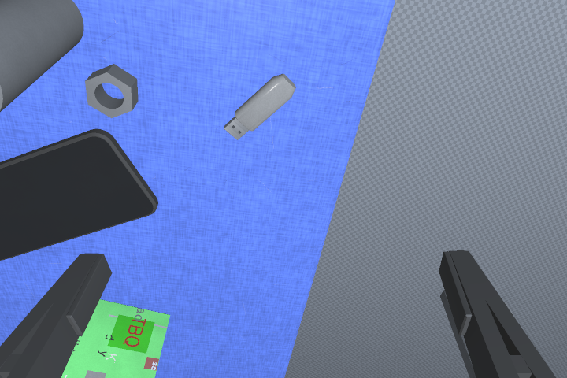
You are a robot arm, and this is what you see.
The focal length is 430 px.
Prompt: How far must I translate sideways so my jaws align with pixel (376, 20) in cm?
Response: 4.7 centimeters to the right

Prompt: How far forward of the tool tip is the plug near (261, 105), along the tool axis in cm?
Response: 16.8 centimeters

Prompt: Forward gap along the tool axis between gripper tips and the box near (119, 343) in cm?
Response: 13.1 centimeters

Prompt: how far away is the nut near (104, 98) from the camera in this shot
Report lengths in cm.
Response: 26.1 centimeters

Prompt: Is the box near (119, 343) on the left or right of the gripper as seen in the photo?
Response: left

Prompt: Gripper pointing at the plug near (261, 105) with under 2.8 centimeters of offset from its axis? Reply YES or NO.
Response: NO

